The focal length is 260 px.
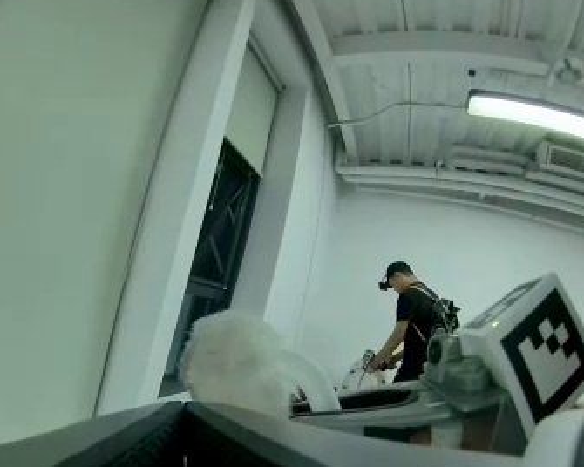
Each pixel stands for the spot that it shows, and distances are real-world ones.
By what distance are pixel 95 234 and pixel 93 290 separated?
0.184 metres

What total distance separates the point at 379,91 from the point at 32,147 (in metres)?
2.478

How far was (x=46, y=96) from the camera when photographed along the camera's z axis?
0.478m

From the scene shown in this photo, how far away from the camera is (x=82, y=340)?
601 millimetres

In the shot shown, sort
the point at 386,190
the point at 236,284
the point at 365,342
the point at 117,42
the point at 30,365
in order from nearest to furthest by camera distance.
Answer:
the point at 30,365 < the point at 117,42 < the point at 236,284 < the point at 365,342 < the point at 386,190

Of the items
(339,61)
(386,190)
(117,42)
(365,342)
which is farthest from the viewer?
(386,190)

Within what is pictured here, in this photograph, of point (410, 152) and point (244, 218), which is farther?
point (410, 152)

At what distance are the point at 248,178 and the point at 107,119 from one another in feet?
3.539

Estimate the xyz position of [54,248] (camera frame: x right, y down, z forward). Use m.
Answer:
(-0.635, 0.017, 0.525)

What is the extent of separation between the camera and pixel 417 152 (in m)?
2.989

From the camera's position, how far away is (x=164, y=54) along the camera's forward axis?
87.5 cm

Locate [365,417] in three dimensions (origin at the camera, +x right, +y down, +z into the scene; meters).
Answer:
(0.047, 0.097, 0.130)

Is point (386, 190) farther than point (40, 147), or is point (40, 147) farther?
point (386, 190)

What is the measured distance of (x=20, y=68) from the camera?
0.397 m

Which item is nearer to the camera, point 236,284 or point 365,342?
point 236,284

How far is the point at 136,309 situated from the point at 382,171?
2.652 m

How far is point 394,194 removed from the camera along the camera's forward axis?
3136 mm

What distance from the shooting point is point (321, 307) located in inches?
112.92

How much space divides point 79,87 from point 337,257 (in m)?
2.763

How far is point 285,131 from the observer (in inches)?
71.40

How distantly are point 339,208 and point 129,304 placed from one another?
2.721 metres

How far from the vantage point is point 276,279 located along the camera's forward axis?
157.5 cm

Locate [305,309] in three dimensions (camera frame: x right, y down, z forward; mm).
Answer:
(145, 671, 2376)
